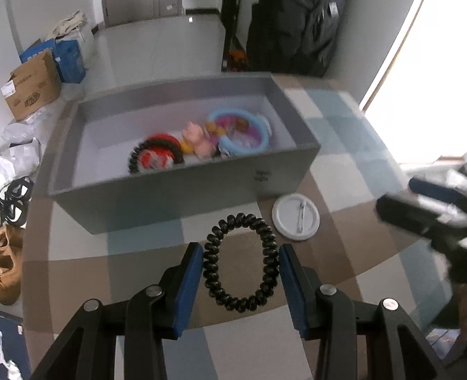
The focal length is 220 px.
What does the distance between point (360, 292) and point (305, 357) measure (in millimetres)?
71

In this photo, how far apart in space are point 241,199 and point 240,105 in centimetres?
9.9

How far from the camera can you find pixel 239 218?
0.132 meters

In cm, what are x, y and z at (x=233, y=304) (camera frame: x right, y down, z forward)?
(0.0, 6.2, 10.7)

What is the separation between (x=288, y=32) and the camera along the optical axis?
0.374 m

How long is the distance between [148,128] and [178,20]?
2178 mm

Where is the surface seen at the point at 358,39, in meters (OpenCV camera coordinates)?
(0.267, -0.330, 0.327)

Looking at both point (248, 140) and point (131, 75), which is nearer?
point (248, 140)

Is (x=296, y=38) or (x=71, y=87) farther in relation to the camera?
(x=71, y=87)

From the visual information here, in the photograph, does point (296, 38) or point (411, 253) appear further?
point (296, 38)

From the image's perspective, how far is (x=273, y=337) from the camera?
0.408 ft

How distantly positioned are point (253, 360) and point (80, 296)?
0.136 meters

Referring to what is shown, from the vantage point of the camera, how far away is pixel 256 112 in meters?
0.213

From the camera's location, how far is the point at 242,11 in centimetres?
93.7

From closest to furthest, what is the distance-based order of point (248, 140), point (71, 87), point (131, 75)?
point (248, 140), point (71, 87), point (131, 75)

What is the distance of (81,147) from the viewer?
0.150 metres

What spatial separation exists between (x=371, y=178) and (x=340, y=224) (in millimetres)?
81

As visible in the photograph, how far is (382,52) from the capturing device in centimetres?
28.3

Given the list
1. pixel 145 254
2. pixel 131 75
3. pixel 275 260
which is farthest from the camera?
pixel 131 75

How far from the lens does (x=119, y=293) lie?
129mm

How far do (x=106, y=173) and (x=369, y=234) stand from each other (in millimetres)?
255

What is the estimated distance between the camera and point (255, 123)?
0.200m

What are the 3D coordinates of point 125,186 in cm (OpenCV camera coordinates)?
(-6.2, -0.3, 11.2)
